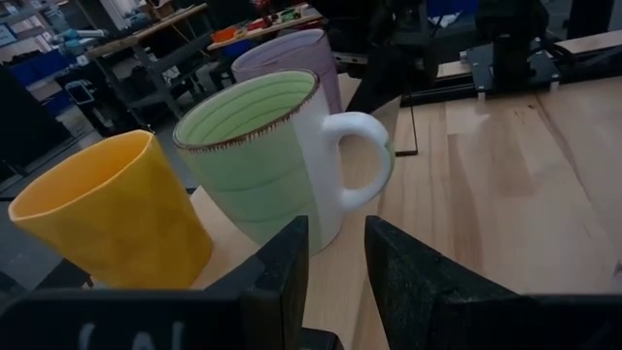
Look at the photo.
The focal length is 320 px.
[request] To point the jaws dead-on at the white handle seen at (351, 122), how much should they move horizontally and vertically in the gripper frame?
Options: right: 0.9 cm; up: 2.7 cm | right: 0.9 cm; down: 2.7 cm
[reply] right: 0.9 cm; up: 2.7 cm
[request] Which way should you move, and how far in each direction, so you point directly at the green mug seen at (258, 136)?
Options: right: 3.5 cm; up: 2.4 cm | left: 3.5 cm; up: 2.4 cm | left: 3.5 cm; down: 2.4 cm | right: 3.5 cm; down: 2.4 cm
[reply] left: 3.5 cm; up: 2.4 cm
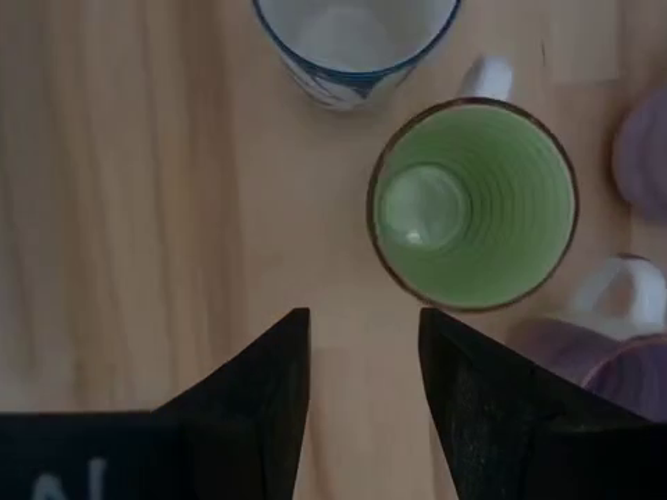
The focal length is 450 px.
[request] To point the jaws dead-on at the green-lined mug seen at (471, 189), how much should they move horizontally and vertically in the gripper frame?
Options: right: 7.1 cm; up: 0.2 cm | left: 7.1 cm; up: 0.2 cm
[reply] right: 7.1 cm; up: 0.2 cm
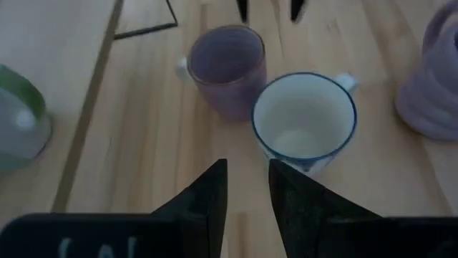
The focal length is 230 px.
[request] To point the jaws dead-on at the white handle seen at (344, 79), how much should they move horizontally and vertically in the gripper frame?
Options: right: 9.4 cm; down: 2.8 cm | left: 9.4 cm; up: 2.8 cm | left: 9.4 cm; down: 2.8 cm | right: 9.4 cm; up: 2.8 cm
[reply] right: 9.4 cm; up: 2.8 cm
